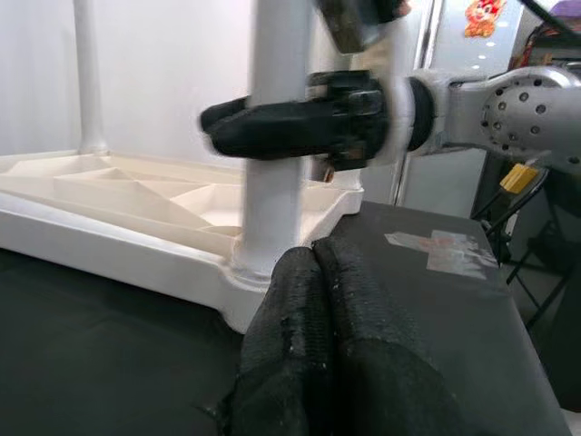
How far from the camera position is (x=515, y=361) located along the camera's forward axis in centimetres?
26.5

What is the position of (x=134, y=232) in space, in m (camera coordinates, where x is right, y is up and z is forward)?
(-0.129, -0.012, 0.299)

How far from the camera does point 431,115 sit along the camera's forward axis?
261mm

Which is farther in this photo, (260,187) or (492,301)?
(492,301)

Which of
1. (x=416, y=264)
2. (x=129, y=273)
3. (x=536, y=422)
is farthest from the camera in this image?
(x=416, y=264)

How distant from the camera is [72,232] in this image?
29.9 cm

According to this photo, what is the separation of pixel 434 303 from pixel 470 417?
0.464ft

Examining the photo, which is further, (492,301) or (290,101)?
(492,301)

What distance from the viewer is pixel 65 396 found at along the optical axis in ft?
0.640

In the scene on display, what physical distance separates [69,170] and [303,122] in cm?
45.2

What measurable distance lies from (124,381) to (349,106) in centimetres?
20.3

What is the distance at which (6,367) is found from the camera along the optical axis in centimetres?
21.1

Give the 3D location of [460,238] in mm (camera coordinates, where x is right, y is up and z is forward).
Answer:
(244, -31, 542)

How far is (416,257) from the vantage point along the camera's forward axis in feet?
1.484

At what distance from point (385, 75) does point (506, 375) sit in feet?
0.703

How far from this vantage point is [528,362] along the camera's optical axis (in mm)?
264

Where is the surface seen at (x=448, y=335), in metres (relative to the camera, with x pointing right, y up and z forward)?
(0.121, -0.094, 0.292)

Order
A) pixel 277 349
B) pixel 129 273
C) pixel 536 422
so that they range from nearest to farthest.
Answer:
pixel 277 349
pixel 536 422
pixel 129 273

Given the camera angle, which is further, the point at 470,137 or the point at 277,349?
the point at 470,137

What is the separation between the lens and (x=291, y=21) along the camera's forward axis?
20.4 cm

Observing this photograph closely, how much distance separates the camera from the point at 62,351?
0.744 feet

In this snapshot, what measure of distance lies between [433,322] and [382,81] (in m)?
0.199

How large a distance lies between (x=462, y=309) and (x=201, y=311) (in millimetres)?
231
